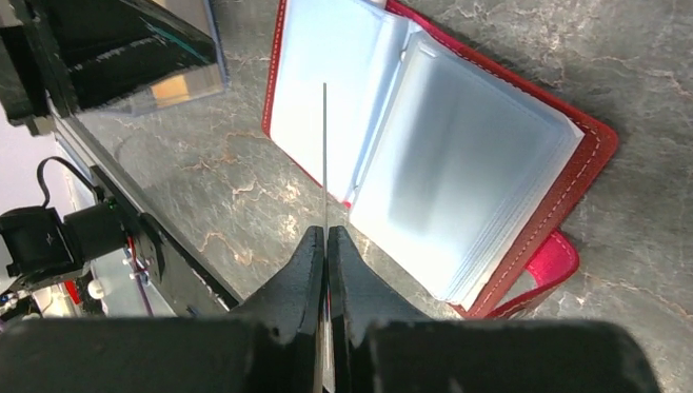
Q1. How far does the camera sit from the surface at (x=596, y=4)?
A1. 127 millimetres.

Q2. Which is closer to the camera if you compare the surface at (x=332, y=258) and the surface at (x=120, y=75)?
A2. The surface at (x=332, y=258).

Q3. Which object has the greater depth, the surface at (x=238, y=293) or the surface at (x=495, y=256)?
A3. The surface at (x=238, y=293).

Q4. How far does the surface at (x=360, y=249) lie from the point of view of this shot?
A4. 246 millimetres.

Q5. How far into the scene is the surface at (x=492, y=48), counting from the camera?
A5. 153 millimetres.

